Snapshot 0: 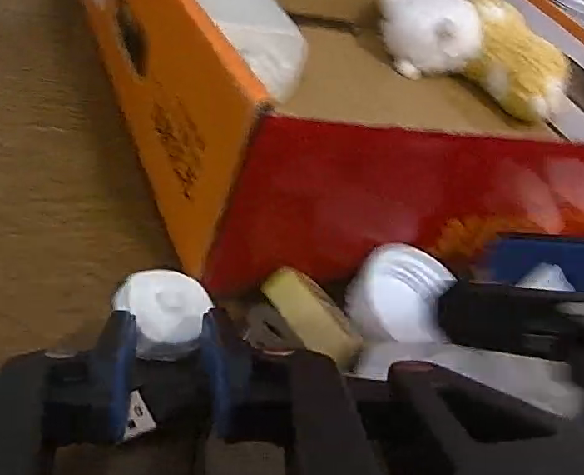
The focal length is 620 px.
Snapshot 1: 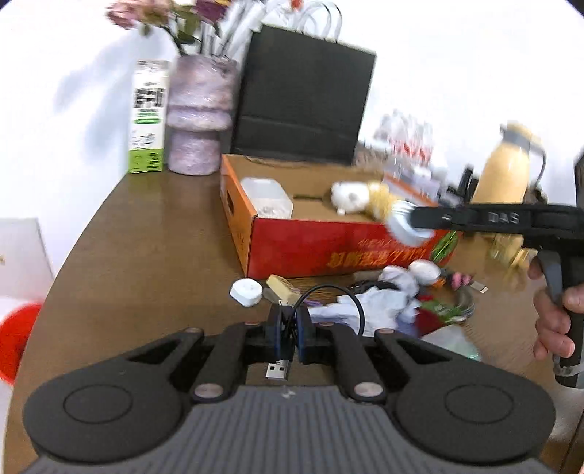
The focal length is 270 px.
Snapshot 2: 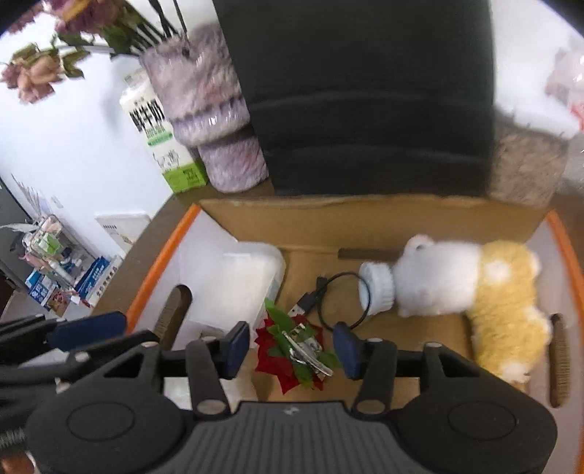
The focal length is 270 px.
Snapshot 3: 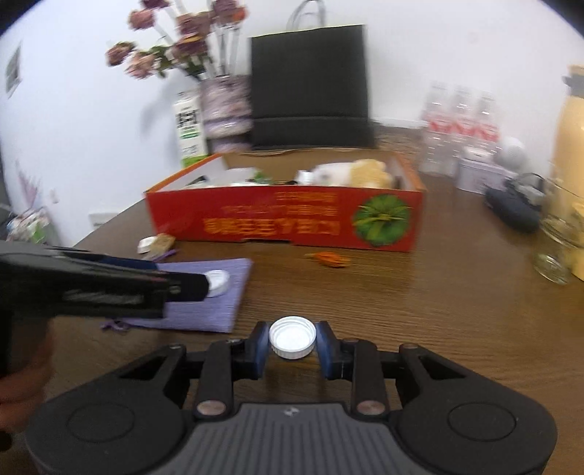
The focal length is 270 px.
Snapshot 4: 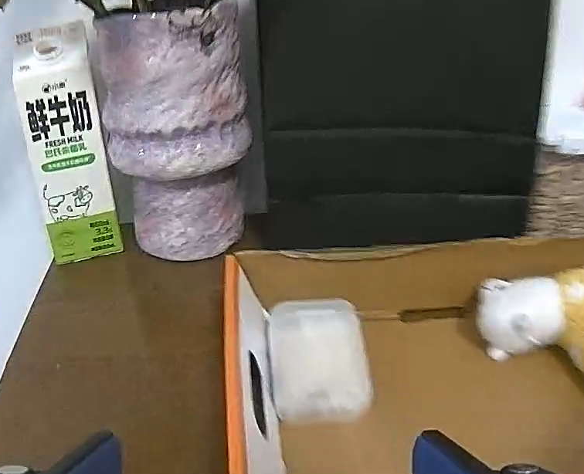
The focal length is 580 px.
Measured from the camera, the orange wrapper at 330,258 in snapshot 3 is 25.8 centimeters away.
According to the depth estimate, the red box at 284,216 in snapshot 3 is 27.8 centimeters from the camera.
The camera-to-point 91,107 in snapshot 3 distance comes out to 71.5 centimeters.
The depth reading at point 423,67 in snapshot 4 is 46.6 centimeters.
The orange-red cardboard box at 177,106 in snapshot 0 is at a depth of 19.0 centimeters.
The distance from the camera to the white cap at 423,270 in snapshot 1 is 30.6 centimeters.
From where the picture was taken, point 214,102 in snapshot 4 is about 46.8 centimeters away.
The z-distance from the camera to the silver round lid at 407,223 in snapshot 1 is 20.9 centimeters.
